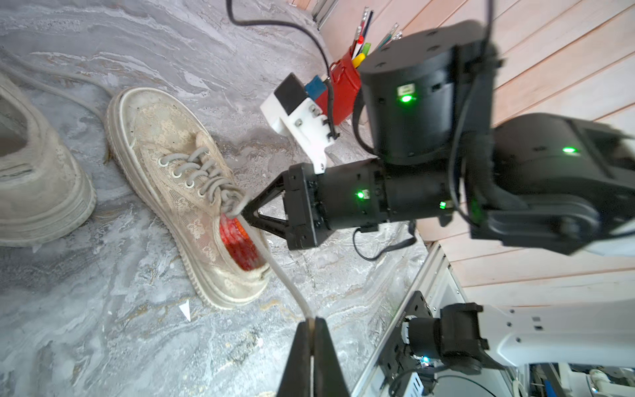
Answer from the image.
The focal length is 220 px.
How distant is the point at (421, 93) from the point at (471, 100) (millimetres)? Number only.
27
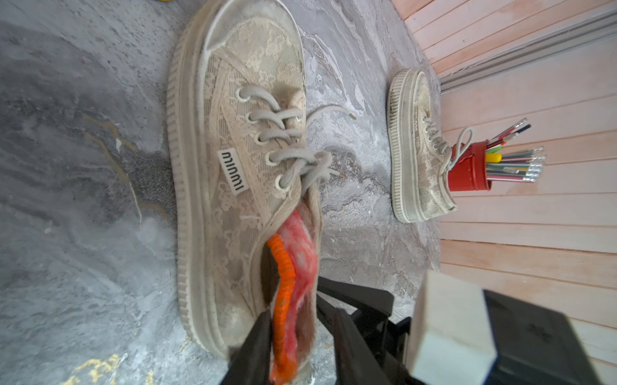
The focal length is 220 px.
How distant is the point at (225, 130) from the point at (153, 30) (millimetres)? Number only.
84
